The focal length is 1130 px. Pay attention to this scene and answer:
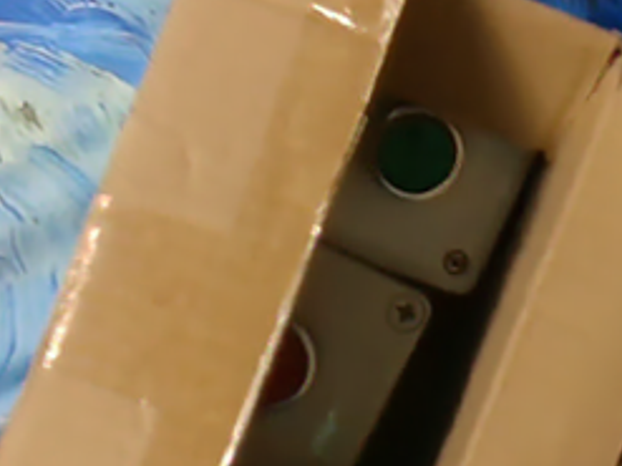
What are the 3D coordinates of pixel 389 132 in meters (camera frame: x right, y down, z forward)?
(0.024, -0.030, 0.338)

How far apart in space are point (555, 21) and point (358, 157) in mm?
79

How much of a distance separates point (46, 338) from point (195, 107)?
70 mm

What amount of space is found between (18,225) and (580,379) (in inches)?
10.48

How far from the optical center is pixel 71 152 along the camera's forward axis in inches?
17.18

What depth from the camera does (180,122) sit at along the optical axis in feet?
0.950

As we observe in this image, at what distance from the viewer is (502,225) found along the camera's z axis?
347mm

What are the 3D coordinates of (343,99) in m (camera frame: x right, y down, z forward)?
(0.009, -0.033, 0.278)

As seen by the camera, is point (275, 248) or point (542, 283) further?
point (275, 248)

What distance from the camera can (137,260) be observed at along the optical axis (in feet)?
0.955

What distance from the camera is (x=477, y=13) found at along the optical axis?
29.3cm

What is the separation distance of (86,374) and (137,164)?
0.054 m

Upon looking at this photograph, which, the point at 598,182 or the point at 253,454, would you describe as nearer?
the point at 598,182

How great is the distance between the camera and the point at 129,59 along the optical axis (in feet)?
1.421

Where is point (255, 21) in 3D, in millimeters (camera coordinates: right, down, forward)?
(-13, -53, 284)

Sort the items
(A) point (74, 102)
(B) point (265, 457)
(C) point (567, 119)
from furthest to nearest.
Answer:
(A) point (74, 102) → (B) point (265, 457) → (C) point (567, 119)

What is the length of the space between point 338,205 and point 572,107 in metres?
0.078

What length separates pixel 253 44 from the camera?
28.4 cm

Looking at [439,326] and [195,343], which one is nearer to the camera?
[195,343]

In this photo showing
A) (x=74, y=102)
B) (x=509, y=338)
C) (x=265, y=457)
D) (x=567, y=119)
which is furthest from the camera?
(x=74, y=102)

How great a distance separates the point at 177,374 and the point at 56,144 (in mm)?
175

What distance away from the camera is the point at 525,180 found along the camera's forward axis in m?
0.346

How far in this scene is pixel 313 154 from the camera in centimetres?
28.0
